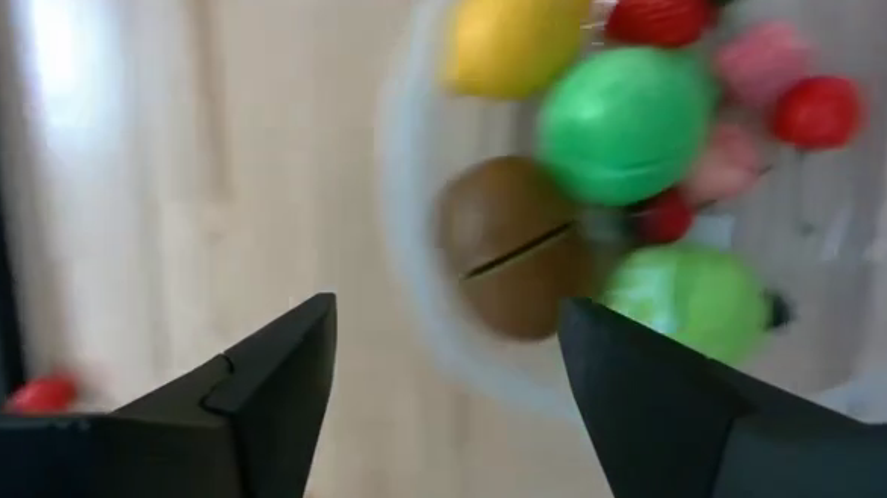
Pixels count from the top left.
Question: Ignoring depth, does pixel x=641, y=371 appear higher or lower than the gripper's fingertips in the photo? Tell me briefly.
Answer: In the photo, pixel x=641, y=371 appears lower than the gripper's fingertips.

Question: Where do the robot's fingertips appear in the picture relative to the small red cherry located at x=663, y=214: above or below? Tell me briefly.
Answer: In the picture, the robot's fingertips are below the small red cherry located at x=663, y=214.

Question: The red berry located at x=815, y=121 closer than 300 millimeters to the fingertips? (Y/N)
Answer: Y

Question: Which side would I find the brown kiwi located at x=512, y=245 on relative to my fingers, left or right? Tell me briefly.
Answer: Looks like right.

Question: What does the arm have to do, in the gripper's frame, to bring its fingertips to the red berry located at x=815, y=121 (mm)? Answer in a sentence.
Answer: It's 117 millimeters to the right, 36 millimeters up and 60 millimeters forward.

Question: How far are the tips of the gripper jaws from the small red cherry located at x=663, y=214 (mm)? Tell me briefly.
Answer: Estimated at 98 millimeters.

